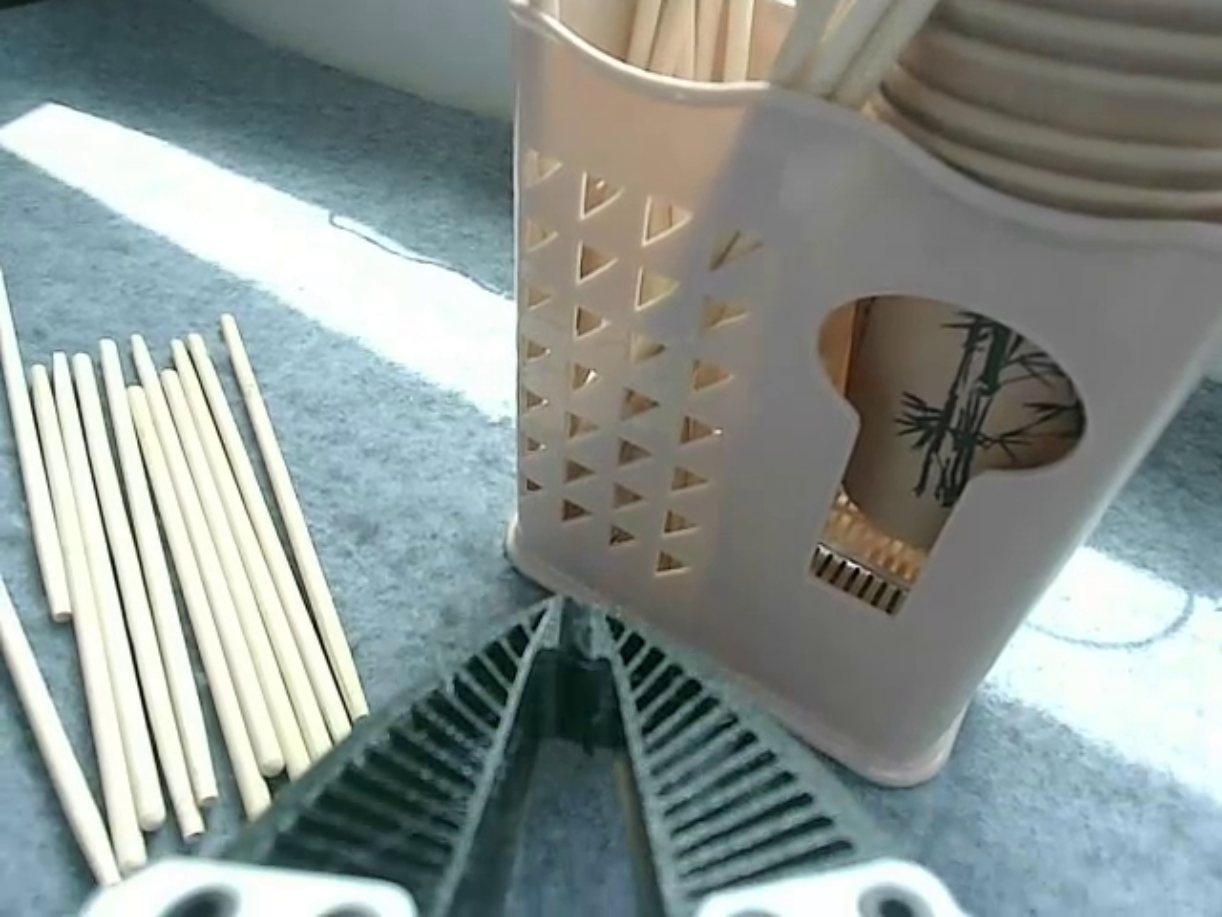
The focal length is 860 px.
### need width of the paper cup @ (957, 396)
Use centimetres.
I'd say 4.0 cm.

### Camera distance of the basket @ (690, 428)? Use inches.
Its depth is about 7.8 in.

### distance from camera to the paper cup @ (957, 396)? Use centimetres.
Depth: 15.9 cm.

